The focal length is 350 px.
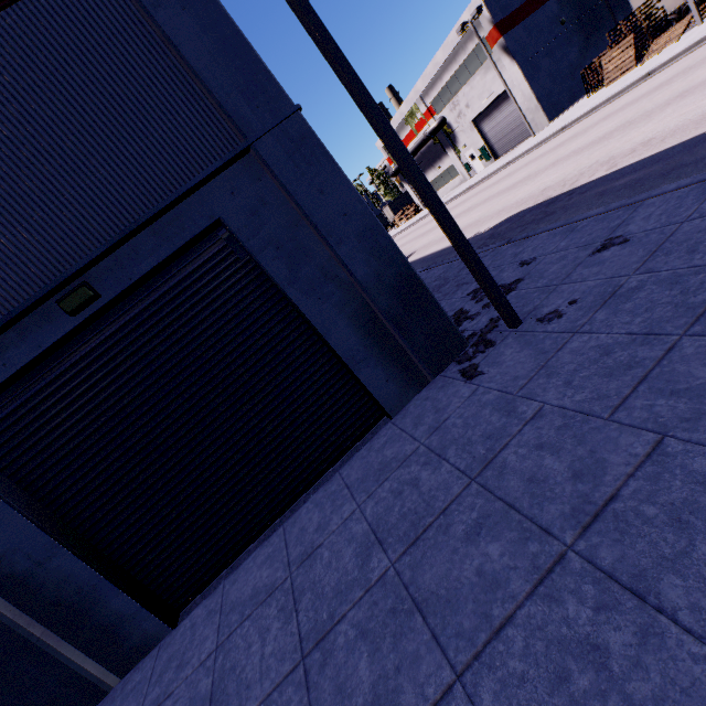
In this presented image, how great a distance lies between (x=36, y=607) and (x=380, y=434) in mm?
5726

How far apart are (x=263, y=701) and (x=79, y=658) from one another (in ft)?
12.9

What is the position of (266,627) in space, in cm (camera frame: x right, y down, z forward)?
(-104, 330, 425)

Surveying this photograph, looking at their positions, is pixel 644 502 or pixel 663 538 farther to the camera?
pixel 644 502

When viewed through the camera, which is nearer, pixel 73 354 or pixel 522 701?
pixel 522 701

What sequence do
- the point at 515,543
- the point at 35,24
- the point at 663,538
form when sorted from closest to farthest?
the point at 663,538, the point at 515,543, the point at 35,24

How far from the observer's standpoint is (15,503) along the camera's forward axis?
16.7ft

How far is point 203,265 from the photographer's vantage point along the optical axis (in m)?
5.79

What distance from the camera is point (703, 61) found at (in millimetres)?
13062

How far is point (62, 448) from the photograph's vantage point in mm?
5438

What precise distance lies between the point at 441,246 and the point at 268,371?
15.0 meters

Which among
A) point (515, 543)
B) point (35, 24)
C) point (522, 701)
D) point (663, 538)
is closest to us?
point (522, 701)

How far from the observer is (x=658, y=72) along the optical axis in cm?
1686

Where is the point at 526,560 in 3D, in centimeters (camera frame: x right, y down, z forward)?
(141, 169, 287)

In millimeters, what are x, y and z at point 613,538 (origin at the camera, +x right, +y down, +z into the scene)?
(1911, 1362, 2586)

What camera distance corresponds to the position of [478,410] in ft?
16.0

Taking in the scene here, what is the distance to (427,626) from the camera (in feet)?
9.78

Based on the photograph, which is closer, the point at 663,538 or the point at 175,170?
the point at 663,538

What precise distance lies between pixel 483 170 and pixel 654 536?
39901 millimetres

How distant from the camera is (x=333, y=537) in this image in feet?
15.6

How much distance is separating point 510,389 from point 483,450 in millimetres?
1047

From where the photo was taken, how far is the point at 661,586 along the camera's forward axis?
2.21 m

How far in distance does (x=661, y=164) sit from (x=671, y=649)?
1003 centimetres
